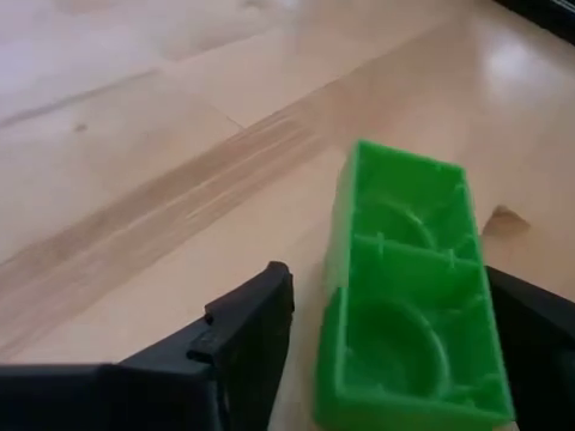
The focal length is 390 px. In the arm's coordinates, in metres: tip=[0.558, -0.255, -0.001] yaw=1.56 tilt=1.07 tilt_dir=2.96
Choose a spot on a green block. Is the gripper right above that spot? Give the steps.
Green block: at (412, 376)
Spot straight below the gripper: (371, 295)
Error right in the image ≈ 0.003 m
Error up in the image ≈ -0.027 m
Image right, in the arm's axes = (cos(yaw), sin(yaw)) = (cos(1.56), sin(1.56)) = (0.011, 1.000)
Image up, in the arm's axes = (-sin(yaw), cos(yaw)) = (-1.000, 0.011)
Move = error right · image right + error up · image up = 0.003 · (0.011, 1.000) + (-0.027) · (-1.000, 0.011) = (0.027, 0.003) m
Target = tip + move = (0.558, -0.255) + (0.027, 0.003) = (0.585, -0.252) m
Length of the move = √(0.027² + 0.003²) = 0.027 m
Lined up (within 0.02 m)? 0.027 ≥ 0.02, so no
